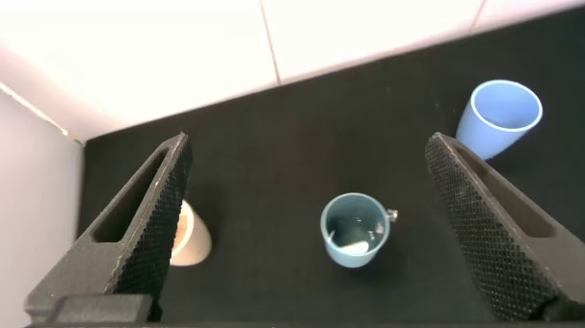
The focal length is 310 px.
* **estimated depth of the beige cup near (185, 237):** 38.1 centimetres
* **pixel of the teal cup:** (355, 229)
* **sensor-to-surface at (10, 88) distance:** 47.3 centimetres
